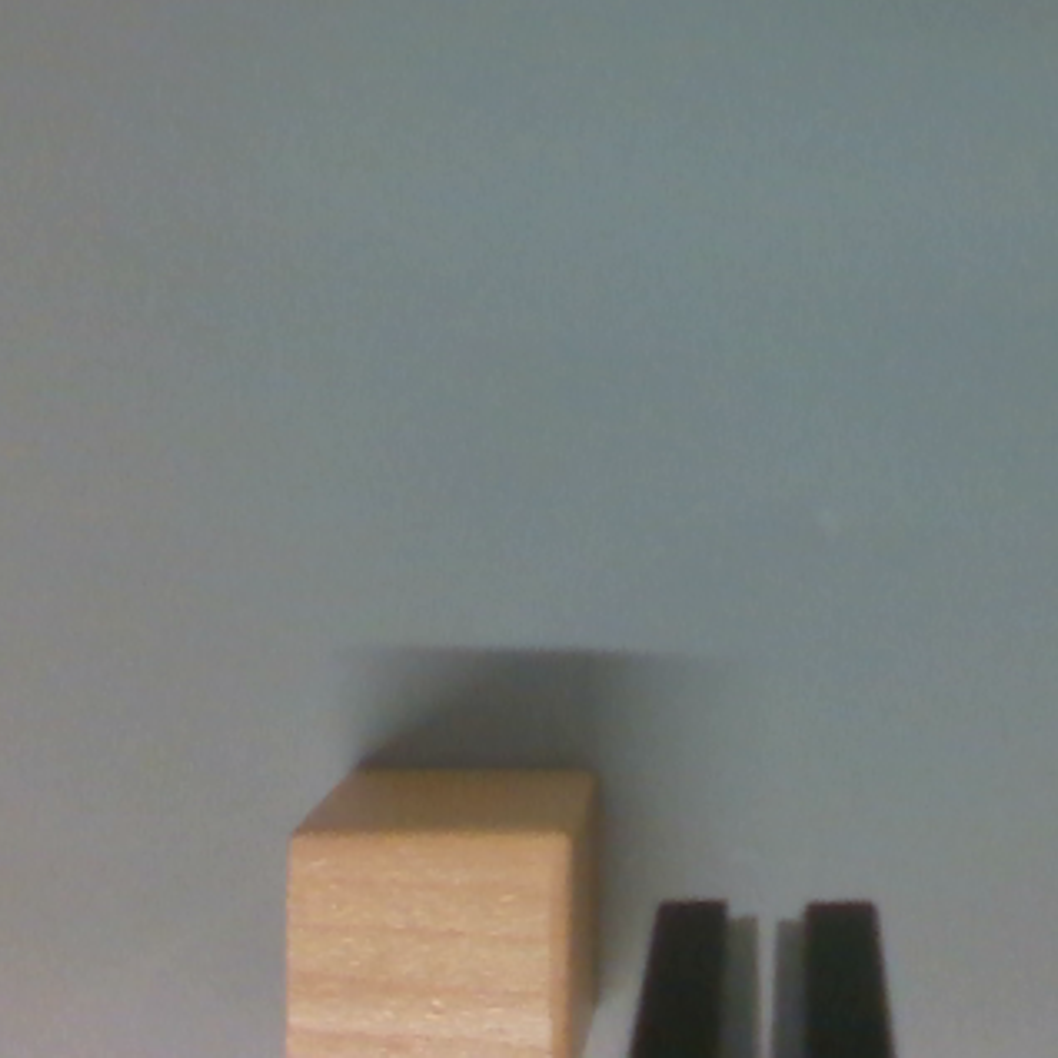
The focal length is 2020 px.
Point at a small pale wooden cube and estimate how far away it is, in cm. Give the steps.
Pixel: (444, 883)
Edge pixels: (291, 914), (593, 914)
Apparent span = 593 - 291 = 302 px
Real span ≈ 4.8 cm
Depth = focal length · real span / apparent span = 2020 · 4.8 / 302 = 32.1 cm
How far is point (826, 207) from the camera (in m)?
0.360
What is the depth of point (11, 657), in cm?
36.3
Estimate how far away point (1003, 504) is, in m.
0.360
